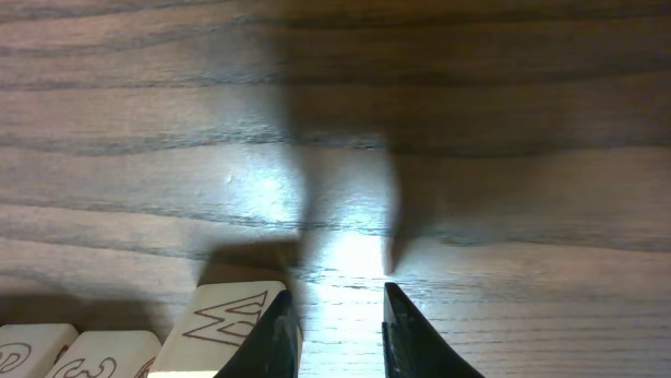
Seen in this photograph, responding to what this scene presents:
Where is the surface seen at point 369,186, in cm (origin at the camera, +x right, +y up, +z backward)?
(0.9, 0.1, -9.0)

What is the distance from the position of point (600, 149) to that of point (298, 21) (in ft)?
0.241

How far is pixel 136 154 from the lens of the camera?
90 millimetres

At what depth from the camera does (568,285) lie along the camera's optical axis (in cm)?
10.0

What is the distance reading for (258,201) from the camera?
0.310 feet

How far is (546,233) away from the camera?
0.304ft

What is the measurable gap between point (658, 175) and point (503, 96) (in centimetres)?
4.3

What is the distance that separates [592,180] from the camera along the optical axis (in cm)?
8.5

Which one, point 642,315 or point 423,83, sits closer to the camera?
point 423,83

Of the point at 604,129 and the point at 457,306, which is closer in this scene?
the point at 604,129

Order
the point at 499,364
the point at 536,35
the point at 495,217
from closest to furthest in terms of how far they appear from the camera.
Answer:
the point at 536,35 < the point at 495,217 < the point at 499,364

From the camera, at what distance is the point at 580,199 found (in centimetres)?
8.7

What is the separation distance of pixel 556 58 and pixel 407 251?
57 millimetres

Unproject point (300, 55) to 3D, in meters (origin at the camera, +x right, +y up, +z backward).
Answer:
(-0.008, 0.029, -0.076)

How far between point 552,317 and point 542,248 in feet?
0.089

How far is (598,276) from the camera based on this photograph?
3.86 inches

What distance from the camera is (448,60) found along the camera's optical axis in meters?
0.074

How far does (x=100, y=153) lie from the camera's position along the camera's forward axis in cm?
9.1

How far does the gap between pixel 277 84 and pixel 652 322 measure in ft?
0.411

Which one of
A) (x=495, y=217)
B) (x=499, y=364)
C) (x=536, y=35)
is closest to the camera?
(x=536, y=35)

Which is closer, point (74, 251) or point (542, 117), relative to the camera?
point (542, 117)

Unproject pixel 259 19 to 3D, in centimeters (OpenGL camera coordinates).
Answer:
(-1.6, 3.5, -7.3)
